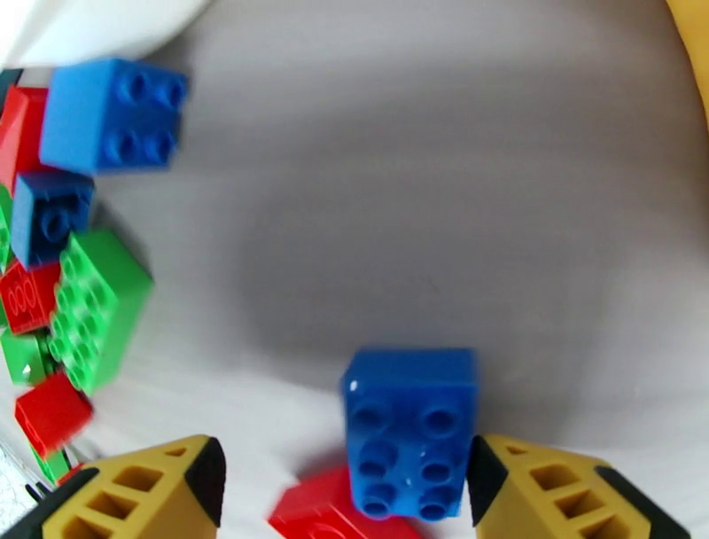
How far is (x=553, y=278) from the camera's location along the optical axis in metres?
0.08

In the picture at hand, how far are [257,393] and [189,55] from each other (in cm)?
11.0

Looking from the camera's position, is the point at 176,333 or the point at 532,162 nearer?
the point at 532,162

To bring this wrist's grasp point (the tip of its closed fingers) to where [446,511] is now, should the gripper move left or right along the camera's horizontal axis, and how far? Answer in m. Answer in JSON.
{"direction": "right", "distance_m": 0.023}

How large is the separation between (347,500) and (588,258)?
94mm

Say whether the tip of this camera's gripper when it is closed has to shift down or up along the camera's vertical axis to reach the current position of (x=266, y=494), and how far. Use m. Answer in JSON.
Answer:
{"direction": "down", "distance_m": 0.039}

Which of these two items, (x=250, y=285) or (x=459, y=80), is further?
(x=250, y=285)

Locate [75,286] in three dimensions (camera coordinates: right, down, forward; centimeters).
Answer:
(-9.7, 0.5, 10.3)

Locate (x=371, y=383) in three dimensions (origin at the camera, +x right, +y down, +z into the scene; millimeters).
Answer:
(4, 24, 81)

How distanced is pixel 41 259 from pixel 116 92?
0.08 m

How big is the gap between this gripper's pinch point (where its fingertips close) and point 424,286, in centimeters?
4.8

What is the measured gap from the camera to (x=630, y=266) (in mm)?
73

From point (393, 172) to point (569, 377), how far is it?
0.07 m

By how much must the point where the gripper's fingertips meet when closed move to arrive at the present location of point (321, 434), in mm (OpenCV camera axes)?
(-12, 2, 20)

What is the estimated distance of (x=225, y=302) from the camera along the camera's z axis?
4.23 inches

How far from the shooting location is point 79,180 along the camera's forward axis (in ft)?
0.35

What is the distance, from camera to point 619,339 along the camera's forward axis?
0.256 ft

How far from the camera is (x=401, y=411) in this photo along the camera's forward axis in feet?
0.26

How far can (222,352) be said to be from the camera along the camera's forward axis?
4.43 inches

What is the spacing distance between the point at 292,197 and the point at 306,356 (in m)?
0.04

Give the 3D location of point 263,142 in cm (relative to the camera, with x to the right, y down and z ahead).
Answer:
(-2.3, -3.4, 9.2)

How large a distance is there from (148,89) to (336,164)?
0.186 feet

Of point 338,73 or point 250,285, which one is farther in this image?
point 250,285

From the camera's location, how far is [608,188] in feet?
0.23

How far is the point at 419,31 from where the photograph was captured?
0.244 ft
